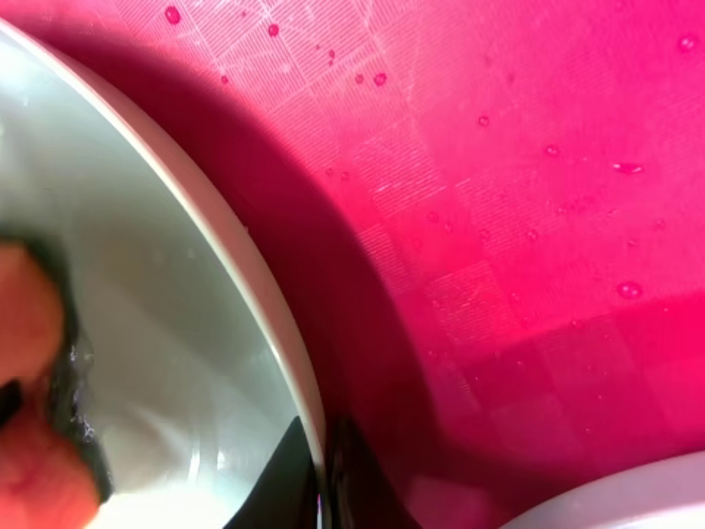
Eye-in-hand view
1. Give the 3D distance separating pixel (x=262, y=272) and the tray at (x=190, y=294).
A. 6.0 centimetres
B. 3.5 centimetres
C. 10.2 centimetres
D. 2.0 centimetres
D
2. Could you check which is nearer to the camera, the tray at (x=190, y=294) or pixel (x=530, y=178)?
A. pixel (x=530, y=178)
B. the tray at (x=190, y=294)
A
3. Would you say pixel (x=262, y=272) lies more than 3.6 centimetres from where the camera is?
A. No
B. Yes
B
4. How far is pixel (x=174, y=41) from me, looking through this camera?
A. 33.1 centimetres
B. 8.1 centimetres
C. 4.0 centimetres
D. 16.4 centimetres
B
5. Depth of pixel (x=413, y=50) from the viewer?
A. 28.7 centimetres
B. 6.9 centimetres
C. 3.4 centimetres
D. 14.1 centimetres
B
